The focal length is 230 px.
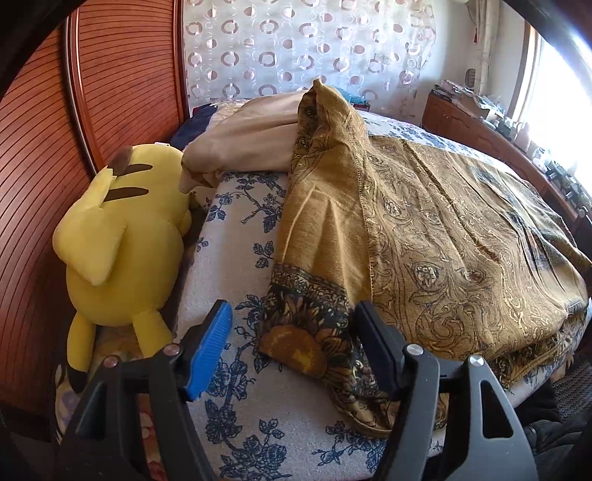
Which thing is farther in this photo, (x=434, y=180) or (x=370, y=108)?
(x=370, y=108)

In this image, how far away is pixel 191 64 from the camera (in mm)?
1355

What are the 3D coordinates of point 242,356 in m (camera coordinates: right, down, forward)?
(-0.027, 0.058, 0.107)

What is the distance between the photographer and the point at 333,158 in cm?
17.5

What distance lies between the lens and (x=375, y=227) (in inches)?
5.87

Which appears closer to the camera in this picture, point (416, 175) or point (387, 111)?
point (416, 175)

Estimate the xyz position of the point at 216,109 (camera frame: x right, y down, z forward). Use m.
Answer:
(-0.401, -0.703, 0.976)

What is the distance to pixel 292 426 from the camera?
0.085 m

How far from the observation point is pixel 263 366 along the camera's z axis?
105mm

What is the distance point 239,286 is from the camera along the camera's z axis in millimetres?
134

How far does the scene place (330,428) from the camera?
0.084 metres

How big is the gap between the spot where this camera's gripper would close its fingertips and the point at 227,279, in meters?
0.044

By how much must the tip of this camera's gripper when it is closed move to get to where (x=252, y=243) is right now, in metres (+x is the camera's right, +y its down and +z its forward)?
(-0.029, -0.036, 0.026)

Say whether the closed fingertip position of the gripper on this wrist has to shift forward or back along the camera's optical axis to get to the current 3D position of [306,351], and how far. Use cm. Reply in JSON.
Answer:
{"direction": "back", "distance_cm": 3.0}

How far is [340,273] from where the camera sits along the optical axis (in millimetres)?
116

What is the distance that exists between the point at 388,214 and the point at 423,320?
3.52 inches

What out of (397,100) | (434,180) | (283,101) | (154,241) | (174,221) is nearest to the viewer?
(434,180)

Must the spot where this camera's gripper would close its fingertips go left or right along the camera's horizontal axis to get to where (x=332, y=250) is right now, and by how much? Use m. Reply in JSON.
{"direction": "right", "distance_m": 0.022}

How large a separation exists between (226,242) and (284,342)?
8.3 cm

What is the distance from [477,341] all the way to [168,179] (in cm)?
47.8

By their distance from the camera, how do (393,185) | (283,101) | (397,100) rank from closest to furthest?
(393,185) → (283,101) → (397,100)

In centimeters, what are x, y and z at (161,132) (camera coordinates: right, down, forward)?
(-57.9, -49.6, 78.2)

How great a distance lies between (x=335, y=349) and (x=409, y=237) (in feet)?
0.337

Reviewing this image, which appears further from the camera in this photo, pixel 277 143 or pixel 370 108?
pixel 370 108

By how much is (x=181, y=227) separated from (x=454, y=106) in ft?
7.208

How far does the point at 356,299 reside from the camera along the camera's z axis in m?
0.118

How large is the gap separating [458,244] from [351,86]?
2.091 m
